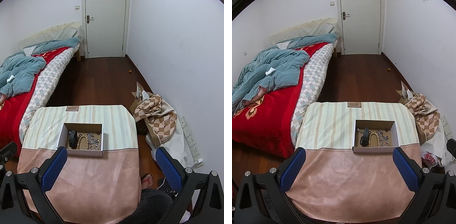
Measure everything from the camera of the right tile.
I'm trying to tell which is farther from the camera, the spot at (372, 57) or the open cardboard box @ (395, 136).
the spot at (372, 57)
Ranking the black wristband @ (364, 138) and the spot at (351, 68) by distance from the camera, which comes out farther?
the spot at (351, 68)
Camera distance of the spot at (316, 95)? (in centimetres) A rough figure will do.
70 cm
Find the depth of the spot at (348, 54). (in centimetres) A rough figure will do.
221 cm
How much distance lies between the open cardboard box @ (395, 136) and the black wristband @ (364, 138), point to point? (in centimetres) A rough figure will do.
13 cm
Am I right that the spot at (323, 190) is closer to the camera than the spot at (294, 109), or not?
yes
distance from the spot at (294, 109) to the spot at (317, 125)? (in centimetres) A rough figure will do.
17 cm
